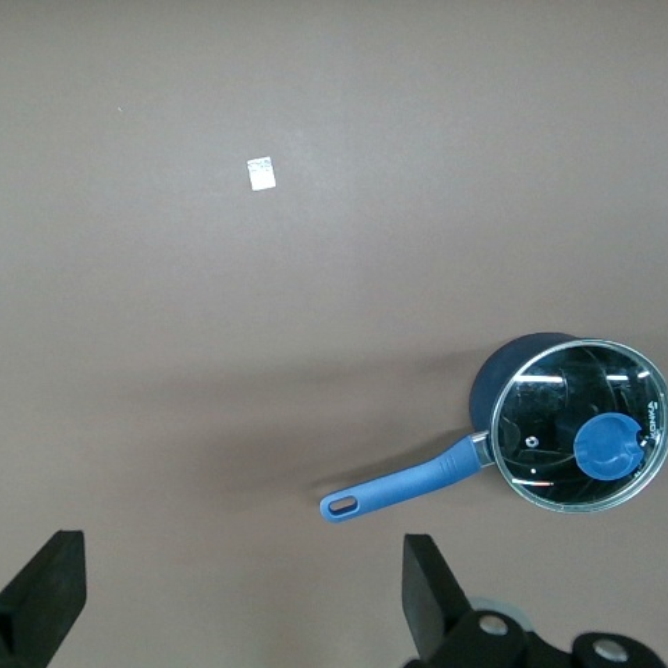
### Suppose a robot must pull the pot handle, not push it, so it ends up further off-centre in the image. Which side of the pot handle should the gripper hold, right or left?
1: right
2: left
1: right

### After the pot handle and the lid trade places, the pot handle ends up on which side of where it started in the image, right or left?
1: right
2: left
1: right

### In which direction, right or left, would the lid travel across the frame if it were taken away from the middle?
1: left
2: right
2: right

